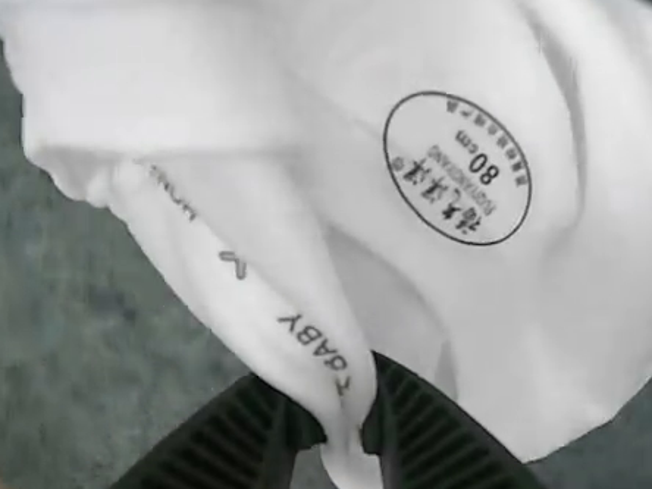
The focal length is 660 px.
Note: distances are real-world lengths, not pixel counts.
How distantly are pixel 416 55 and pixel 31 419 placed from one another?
179 mm

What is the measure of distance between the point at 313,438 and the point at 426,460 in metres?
0.027

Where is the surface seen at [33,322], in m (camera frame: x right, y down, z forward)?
(-0.087, 0.023, 0.208)

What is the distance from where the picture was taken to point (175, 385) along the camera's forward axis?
0.690 feet

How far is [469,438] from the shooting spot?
0.327 feet

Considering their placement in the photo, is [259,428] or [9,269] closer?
[259,428]

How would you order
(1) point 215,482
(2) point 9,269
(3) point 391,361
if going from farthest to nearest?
1. (2) point 9,269
2. (3) point 391,361
3. (1) point 215,482

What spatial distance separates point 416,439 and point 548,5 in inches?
3.41

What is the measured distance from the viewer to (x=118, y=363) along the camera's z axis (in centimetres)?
21.0

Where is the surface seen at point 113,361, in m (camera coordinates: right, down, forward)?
(-0.065, 0.036, 0.210)

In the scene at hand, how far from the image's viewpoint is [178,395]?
0.212 meters

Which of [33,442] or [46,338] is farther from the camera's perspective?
[33,442]

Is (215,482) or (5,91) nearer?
(215,482)

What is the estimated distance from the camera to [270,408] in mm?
112

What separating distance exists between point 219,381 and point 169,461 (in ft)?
0.364

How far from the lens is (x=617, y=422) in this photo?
0.186m

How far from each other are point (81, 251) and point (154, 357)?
1.53 inches

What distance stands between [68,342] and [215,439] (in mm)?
125

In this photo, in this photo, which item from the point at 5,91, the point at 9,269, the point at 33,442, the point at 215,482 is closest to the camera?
the point at 215,482

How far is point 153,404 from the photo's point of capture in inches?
8.52

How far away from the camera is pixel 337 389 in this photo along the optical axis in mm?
118

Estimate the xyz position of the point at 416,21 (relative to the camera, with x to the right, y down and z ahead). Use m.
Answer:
(0.018, -0.045, 0.133)

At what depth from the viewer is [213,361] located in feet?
0.665
